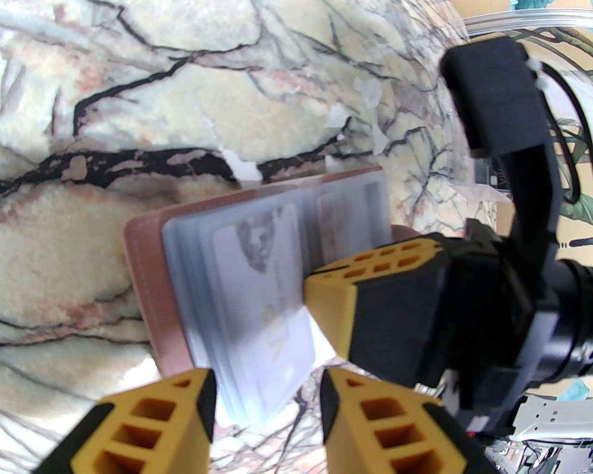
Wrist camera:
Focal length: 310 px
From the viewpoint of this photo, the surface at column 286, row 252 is 13.7cm away.
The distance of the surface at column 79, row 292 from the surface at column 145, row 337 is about 3.3cm.
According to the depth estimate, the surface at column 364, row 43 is 20.1cm from the camera.
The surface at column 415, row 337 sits 10.8cm from the camera.
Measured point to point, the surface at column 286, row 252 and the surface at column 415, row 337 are 6.7cm apart.
